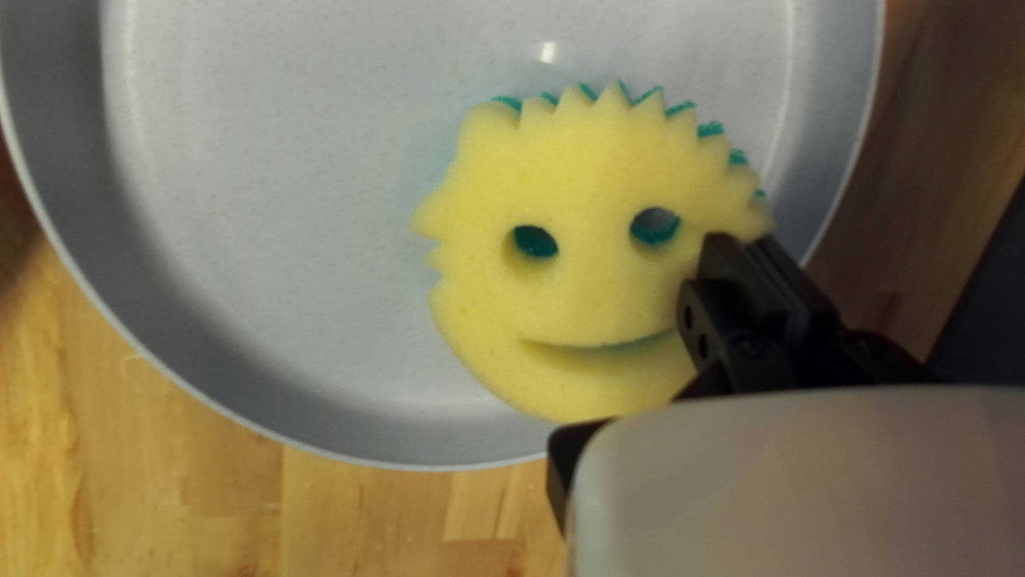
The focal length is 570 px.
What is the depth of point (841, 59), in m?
0.187
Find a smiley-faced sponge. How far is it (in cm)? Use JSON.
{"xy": [565, 289], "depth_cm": 15.8}
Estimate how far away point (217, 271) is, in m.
0.189
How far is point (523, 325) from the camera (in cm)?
16.4
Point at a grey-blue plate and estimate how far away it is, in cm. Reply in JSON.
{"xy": [267, 213], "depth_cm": 18.4}
